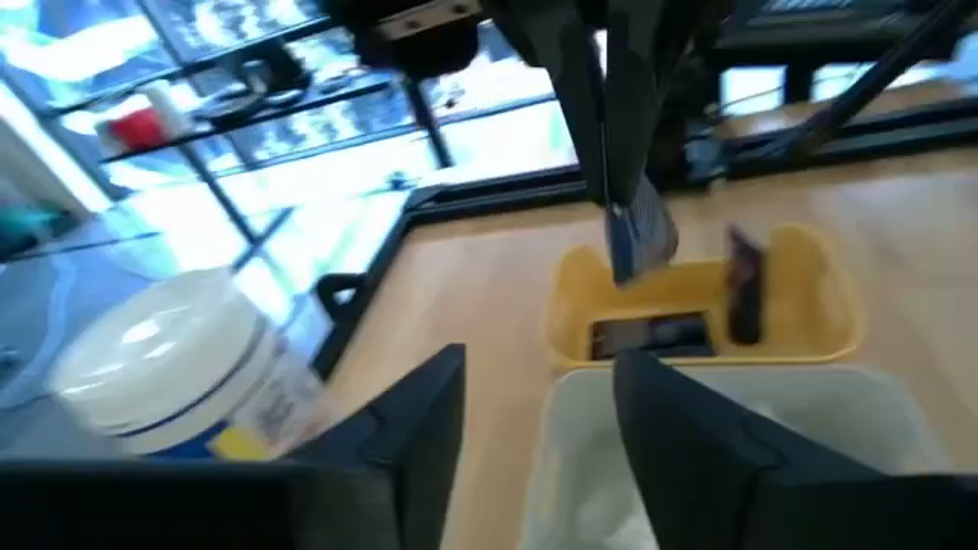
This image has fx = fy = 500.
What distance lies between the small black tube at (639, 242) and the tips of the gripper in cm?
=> It measures 6.3 centimetres.
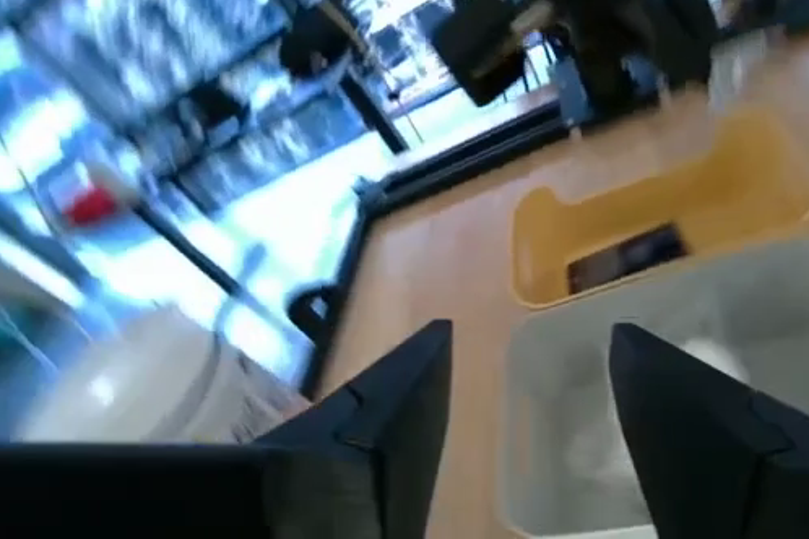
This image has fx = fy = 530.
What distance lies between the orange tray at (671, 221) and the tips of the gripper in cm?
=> It measures 37.5 centimetres.
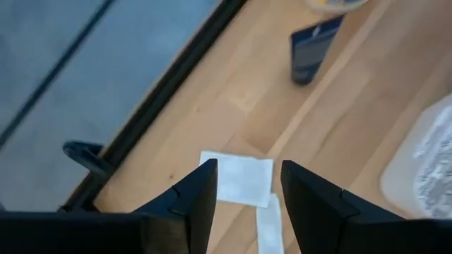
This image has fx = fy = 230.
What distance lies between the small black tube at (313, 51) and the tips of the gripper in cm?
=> It measures 15.7 centimetres.
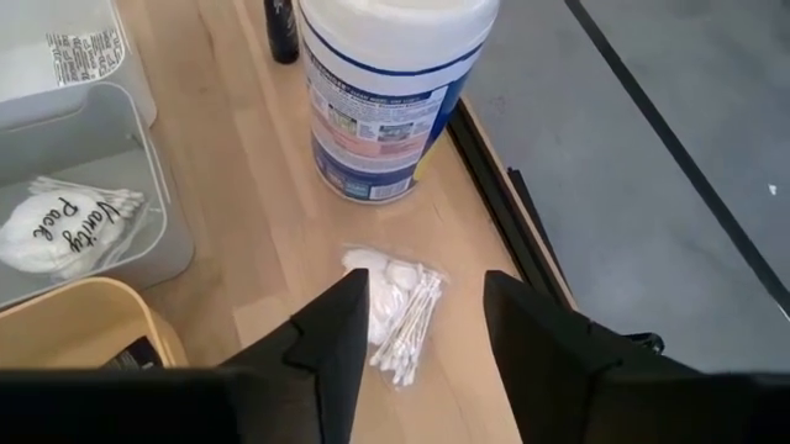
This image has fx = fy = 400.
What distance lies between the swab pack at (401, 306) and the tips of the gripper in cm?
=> It measures 21.1 centimetres.
